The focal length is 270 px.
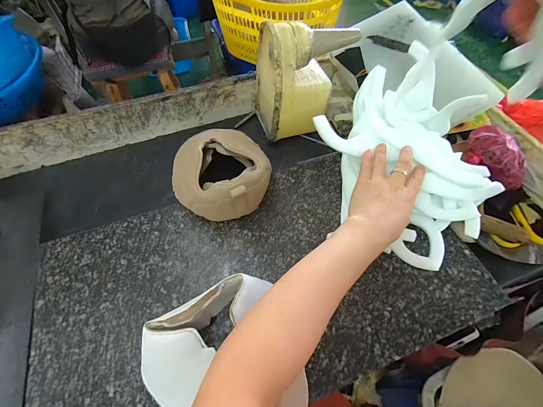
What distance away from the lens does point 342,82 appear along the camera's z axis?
24.19 inches

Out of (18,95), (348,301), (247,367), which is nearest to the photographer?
(247,367)

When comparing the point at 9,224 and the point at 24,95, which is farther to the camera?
the point at 24,95

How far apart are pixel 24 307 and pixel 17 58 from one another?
3.539ft

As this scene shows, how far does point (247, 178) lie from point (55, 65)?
4.690 feet

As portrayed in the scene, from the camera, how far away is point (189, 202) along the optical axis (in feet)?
1.383

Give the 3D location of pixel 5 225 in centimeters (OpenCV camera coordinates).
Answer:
(-45.4, 3.8, 46.3)

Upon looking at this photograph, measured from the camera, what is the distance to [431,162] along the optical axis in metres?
0.399

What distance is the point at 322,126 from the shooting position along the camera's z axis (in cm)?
38.5

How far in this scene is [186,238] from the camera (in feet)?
1.472

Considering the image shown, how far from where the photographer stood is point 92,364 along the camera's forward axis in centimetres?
35.5

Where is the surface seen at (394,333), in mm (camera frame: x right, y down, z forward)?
(166, 176, 365)

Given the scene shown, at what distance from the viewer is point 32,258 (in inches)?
17.09

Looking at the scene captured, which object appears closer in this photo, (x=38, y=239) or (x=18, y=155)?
(x=38, y=239)

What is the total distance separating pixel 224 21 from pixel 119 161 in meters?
0.893

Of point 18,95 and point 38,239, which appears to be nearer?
point 38,239

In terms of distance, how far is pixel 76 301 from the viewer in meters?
0.399

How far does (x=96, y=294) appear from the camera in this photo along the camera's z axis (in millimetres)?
404

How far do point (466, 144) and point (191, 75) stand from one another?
5.979 feet

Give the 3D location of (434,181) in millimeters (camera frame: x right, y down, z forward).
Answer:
(240, -32, 401)

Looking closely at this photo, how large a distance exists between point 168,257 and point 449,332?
418 millimetres

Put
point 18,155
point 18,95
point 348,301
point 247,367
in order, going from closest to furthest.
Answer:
point 247,367 → point 348,301 → point 18,155 → point 18,95

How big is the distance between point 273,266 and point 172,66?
1.120 meters
